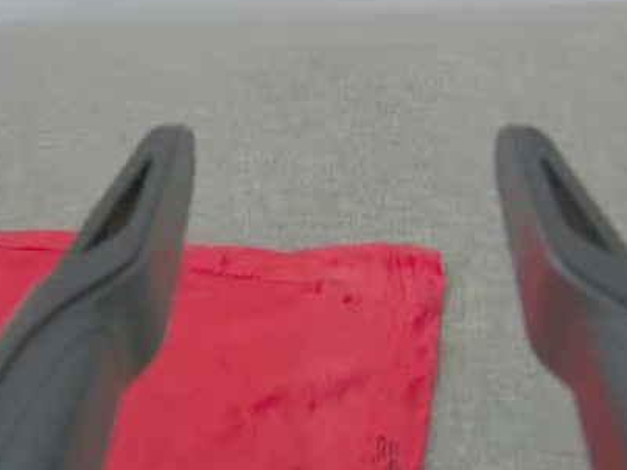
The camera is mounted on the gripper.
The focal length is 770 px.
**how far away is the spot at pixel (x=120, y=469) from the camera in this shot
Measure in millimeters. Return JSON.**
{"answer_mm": 264}

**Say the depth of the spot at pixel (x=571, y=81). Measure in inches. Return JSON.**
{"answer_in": 15.0}

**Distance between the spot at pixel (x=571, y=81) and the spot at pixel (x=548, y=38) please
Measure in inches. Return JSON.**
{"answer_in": 1.8}

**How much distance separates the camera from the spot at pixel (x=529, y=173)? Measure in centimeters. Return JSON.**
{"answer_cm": 9.5}

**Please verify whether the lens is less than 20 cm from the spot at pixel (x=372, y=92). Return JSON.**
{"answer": false}

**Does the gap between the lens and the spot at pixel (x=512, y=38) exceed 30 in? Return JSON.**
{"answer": false}

